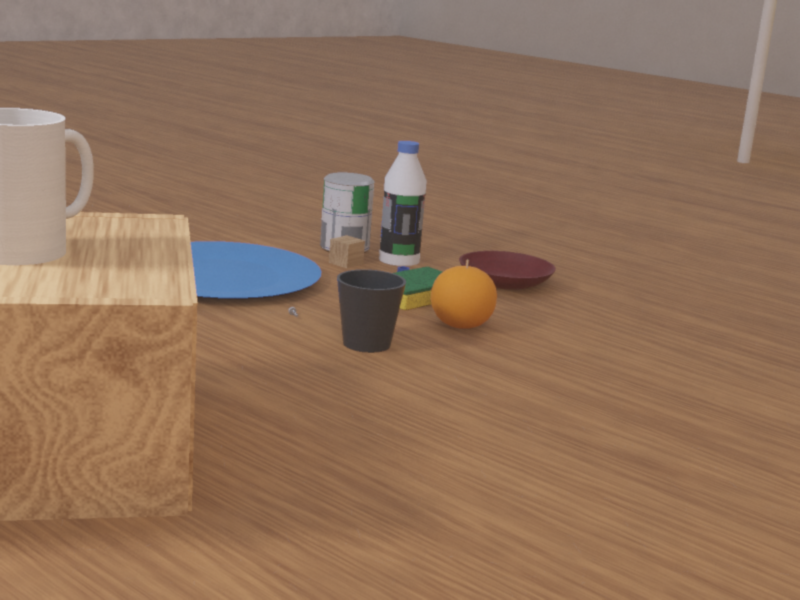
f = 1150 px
In this picture, how far from the camera is the block at (346, 251)? Tell me briefly.
1.63 m from the camera.
Distance from the block at (346, 251) to the can at (347, 208)? Tell me briefly.
That's roughly 0.08 m.
How far back from the lens is the bowl at (510, 268)? Tell me briefly.
1.66 m.
please estimate depth for the can at (347, 208)
Tell me briefly.
It's roughly 1.67 m from the lens.
